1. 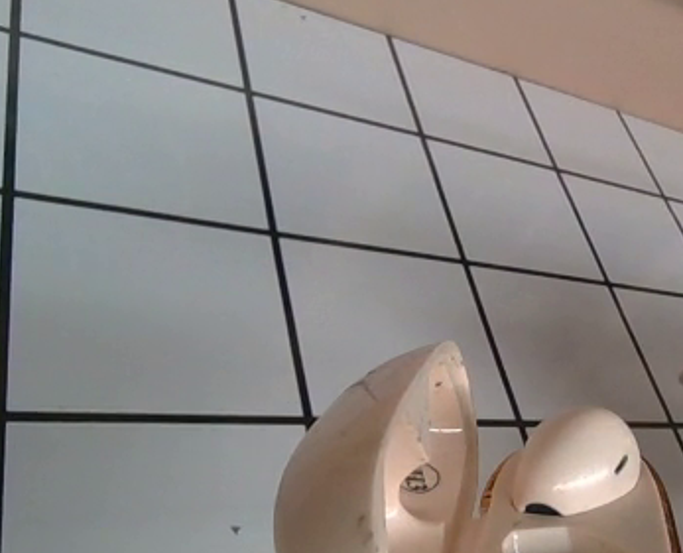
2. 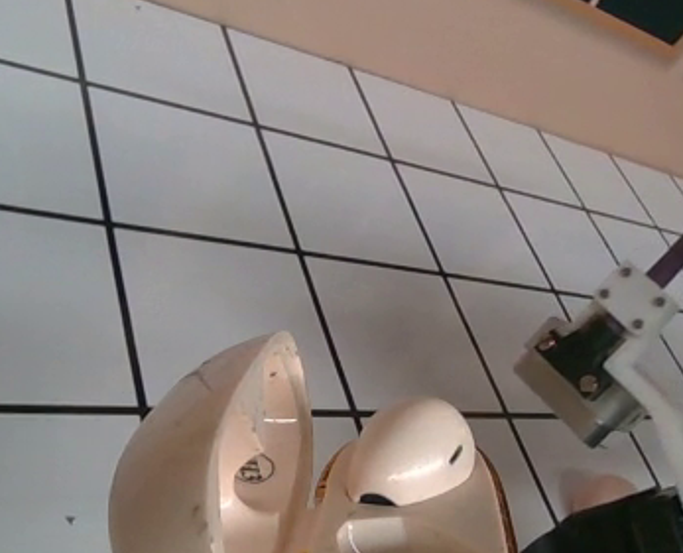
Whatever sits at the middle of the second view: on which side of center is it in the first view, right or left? right
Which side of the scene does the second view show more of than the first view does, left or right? right
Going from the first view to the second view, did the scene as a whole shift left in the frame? yes
